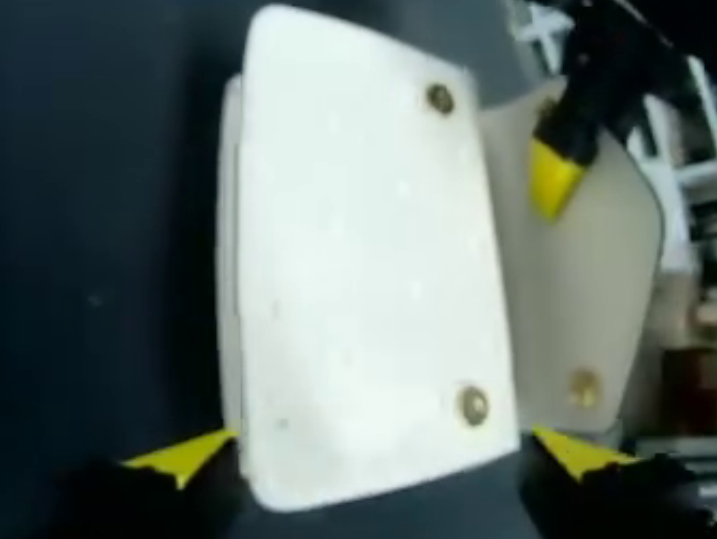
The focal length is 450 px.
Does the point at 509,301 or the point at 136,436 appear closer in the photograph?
the point at 136,436

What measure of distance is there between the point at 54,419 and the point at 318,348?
0.363 ft

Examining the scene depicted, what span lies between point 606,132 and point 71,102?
0.246m

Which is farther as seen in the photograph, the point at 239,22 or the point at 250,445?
the point at 239,22

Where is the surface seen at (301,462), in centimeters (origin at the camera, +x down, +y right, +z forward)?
(6.6, -2.0, 14.6)

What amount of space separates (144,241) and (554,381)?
8.07 inches

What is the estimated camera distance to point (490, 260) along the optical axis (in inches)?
8.08

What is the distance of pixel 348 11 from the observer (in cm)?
29.3

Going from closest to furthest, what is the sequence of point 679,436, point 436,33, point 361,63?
point 361,63
point 436,33
point 679,436

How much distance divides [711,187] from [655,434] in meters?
1.905

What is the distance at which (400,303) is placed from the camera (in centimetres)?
17.8

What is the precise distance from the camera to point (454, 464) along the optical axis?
0.574 feet

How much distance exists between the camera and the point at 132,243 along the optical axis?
0.581ft

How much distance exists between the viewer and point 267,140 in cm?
16.0

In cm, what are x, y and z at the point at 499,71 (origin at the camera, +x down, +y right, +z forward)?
(-21.8, 15.3, 45.3)

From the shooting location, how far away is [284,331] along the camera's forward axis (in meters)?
0.153

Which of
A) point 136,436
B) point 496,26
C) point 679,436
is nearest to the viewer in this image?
point 136,436

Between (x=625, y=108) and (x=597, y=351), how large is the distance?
118 mm

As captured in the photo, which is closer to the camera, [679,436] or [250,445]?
[250,445]

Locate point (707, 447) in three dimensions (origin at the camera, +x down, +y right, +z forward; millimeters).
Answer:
(1222, 2334, 2240)

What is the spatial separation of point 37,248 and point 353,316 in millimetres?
129

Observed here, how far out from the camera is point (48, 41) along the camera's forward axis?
151mm

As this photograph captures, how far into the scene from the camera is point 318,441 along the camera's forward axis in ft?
0.496
